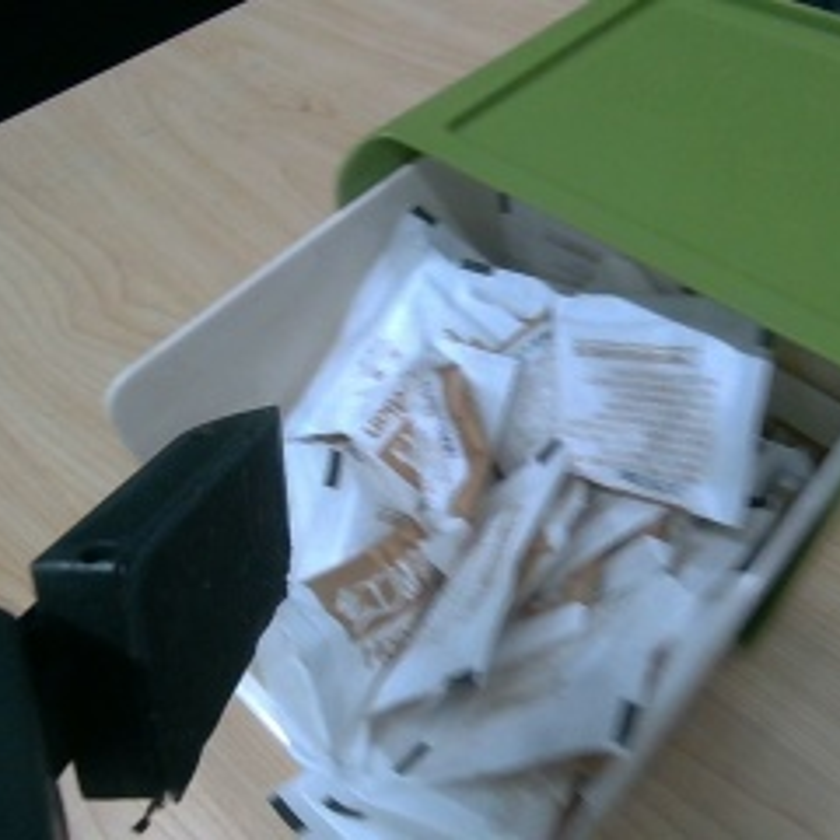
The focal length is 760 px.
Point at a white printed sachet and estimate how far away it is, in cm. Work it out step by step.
Pixel: (659, 393)
Edges: (625, 487), (678, 327)
Size in pixels = √((678 − 625)² + (487 − 327)²) = 169 px
Real size ≈ 3.9 cm
Depth = focal length × real size ÷ size in pixels = 760 × 3.9 ÷ 169 = 17.5 cm
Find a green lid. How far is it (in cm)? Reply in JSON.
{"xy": [799, 155], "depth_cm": 18.3}
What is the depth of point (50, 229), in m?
0.386
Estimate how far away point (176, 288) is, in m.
0.354
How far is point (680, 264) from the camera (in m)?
0.157
